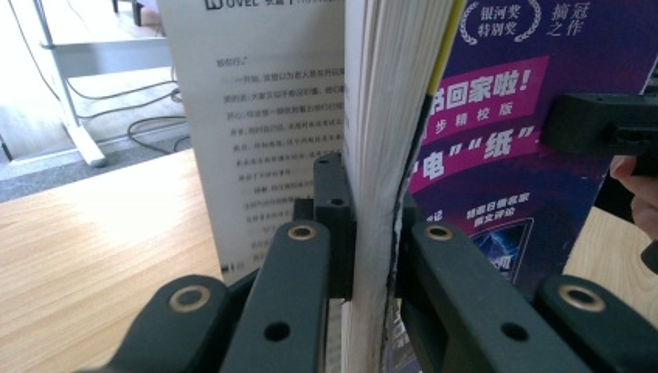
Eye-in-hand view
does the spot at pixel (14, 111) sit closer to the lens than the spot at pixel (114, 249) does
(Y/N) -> N
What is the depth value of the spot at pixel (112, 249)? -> 300 millimetres
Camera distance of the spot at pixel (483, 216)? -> 162 millimetres
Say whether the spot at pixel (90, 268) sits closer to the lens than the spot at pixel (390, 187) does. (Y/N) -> N
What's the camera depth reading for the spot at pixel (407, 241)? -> 79 millimetres
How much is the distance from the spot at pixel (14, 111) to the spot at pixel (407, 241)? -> 2215 millimetres
